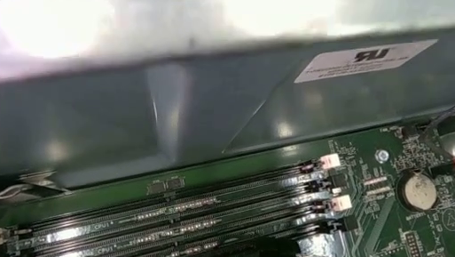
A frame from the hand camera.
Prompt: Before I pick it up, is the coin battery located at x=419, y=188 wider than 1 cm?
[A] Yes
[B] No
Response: A

